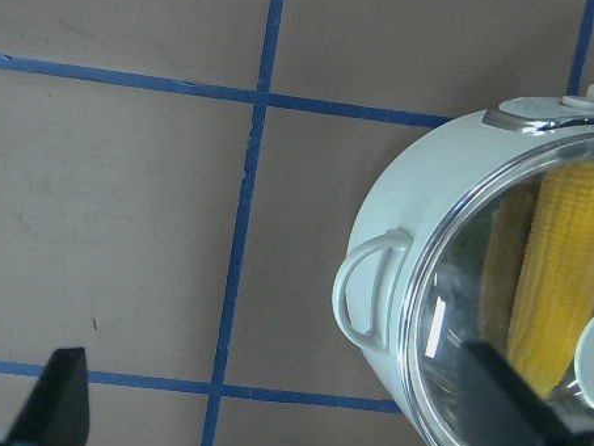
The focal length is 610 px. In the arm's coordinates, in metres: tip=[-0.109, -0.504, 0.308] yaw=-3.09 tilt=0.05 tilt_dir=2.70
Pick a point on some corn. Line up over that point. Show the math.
Corn: pixel (581, 194)
Where the gripper would land: (217, 163)
Gap right in the picture ~ 0.229 m
Gap up in the picture ~ -0.010 m
Picture right, in the arm's axes = (cos(yaw), sin(yaw)) = (cos(-3.09), sin(-3.09)) = (-0.999, -0.052)
Picture up, in the arm's axes = (-sin(yaw), cos(yaw)) = (0.052, -0.999)
Move = gap right * picture right + gap up * picture up = 0.229 * (-0.999, -0.052) + (-0.010) * (0.052, -0.999) = (-0.229, -0.002) m
Target = tip + move = (-0.109, -0.504) + (-0.229, -0.002) = (-0.338, -0.506) m
Length of the move = sqrt((-0.229)**2 + (-0.002)**2) = 0.229 m
Lined up already (within 0.02 m)? 0.229 >= 0.02, so no
